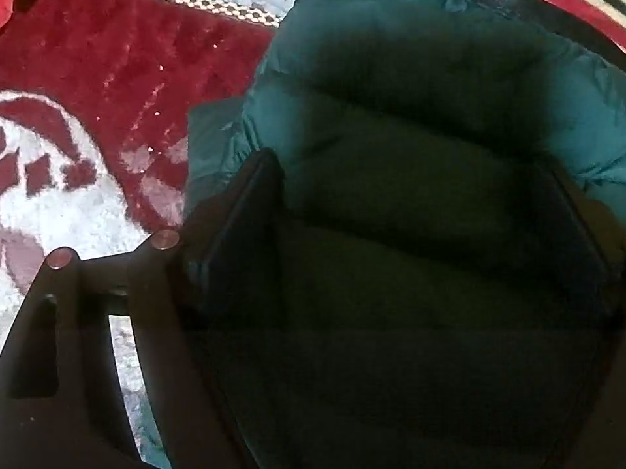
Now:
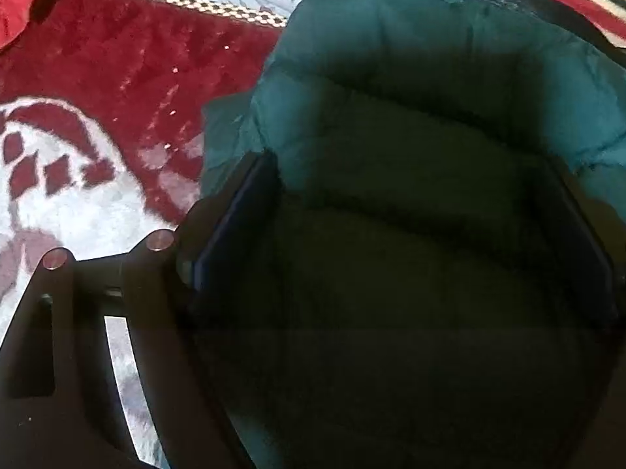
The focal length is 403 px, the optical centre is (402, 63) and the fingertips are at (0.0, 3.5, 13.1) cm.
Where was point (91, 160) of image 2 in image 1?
[72, 160]
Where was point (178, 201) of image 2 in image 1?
[160, 209]
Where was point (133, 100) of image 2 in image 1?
[117, 98]
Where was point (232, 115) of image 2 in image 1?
[221, 121]
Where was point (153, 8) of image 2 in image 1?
[141, 2]
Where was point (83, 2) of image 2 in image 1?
out of view
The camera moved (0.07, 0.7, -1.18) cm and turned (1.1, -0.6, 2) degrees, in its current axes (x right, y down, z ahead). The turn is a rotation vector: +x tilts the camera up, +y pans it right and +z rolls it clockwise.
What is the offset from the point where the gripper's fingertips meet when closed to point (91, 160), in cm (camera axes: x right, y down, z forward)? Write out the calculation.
In image 1: (72, 160)
Lens distortion: too large to triangulate
Estimated depth ≈ 16.6 cm
Right of the camera ≈ -16.9 cm
Down from the camera ≈ 5.3 cm
Offset = (right, down, depth) − fingertips = (-16.9, 5.3, 16.6) − (0.0, 3.5, 13.1) = (-16.9, 1.8, 3.5) cm
Between the fingers? no
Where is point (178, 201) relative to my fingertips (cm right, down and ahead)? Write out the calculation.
In image 1: (160, 209)
Lens distortion: too large to triangulate
Estimated depth ≈ 15.9 cm
Right of the camera ≈ -10.4 cm
Down from the camera ≈ 6.4 cm
Offset = (right, down, depth) − fingertips = (-10.4, 6.4, 15.9) − (0.0, 3.5, 13.1) = (-10.4, 2.9, 2.8) cm
Between the fingers? no
